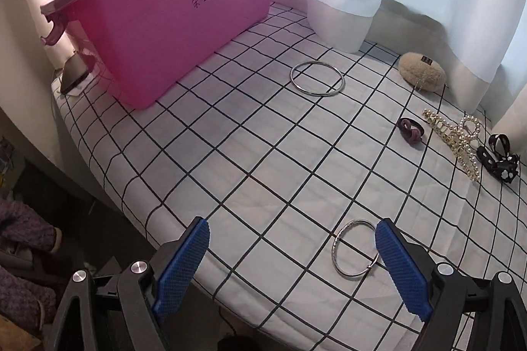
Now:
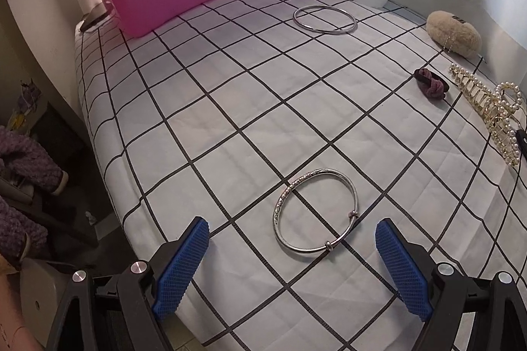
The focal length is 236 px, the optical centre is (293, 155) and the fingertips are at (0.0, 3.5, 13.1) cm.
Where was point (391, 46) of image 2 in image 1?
[375, 98]
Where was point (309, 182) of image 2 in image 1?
[347, 231]
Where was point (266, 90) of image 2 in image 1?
[296, 164]
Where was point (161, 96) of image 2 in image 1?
[206, 180]
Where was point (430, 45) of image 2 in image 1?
[404, 87]
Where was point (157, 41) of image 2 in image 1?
[168, 116]
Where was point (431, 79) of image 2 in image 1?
[411, 128]
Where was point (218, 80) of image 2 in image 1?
[253, 161]
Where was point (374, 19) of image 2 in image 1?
[355, 69]
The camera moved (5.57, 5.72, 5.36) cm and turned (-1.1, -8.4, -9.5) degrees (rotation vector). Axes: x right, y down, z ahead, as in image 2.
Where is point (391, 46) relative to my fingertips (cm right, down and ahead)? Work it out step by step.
In image 1: (375, 98)
Lens distortion: too large to triangulate
Depth ~ 21.2 cm
Right of the camera ~ 10.2 cm
Down from the camera ~ -11.5 cm
Offset = (right, down, depth) - fingertips = (10.2, -11.5, 21.2) - (0.0, 3.5, 13.1) = (10.2, -15.0, 8.1) cm
Between the fingers? no
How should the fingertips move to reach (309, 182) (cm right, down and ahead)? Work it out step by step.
In image 1: (347, 231)
Lens distortion: small
Without the rotation = (347, 231) rotated by (1.1, 8.4, 9.5) degrees = (371, 240)
Parallax in x = 371 - 309 = 62 px
Pixels from centre = 371 - 293 = 78 px
Depth = (focal length * move right - pixels from centre * move ahead) / parallax = (236 * 5.57 - 78 * 5.36) / 62 = (1314.52 - 418.08) / 62 = 896.44 / 62 = 14.5 cm
Right of the camera = (x - centre x) * depth / focal length = (309 - 293) * 14.5 / 236 = 1.0 cm
Down from the camera = (y - centre y) * depth / focal length = (182 - 155) * 14.5 / 236 = 1.7 cm
Offset = (right, down, depth) - fingertips = (1.0, 1.7, 14.5) - (0.0, 3.5, 13.1) = (1.0, -1.8, 1.4) cm
Between the fingers? no
